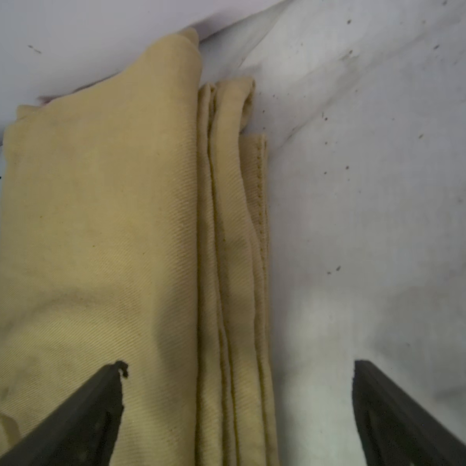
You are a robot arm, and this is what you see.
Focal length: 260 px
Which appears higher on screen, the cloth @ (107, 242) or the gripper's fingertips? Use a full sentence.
The cloth @ (107, 242) is higher in the 2D image.
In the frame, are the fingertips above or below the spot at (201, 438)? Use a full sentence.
The fingertips appear above the spot at (201, 438) in the frame.
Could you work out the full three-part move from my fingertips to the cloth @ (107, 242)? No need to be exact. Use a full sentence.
The end effector reaches the cloth @ (107, 242) with its fingertips after moving 3 inches to the left, 1 inch up and 3 inches forward.
